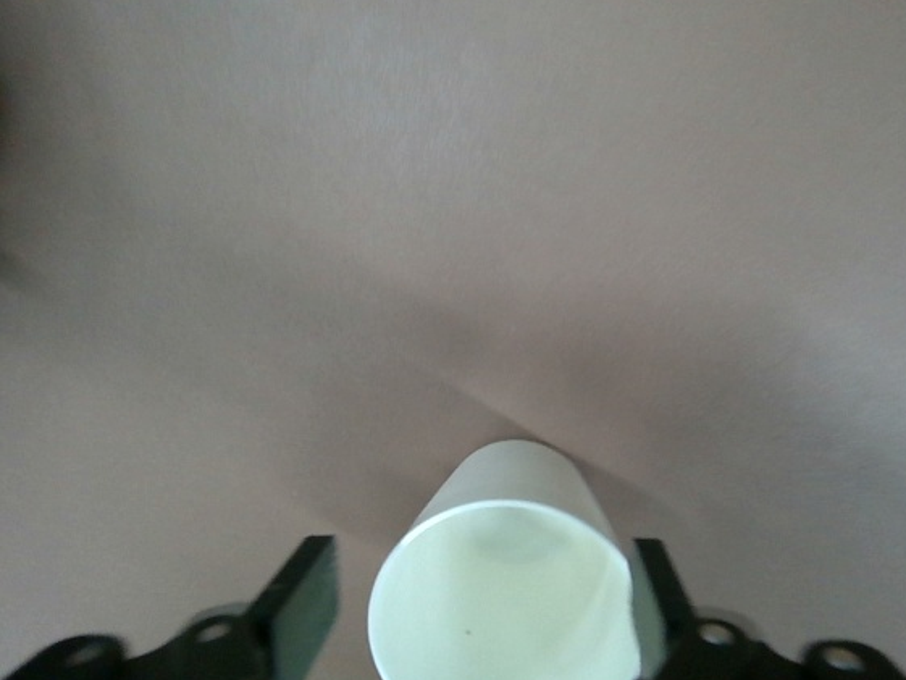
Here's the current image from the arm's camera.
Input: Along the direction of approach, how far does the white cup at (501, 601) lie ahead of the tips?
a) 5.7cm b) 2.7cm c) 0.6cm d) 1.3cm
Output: a
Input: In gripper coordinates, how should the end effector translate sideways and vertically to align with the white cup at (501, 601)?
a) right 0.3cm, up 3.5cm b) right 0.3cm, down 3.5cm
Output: b
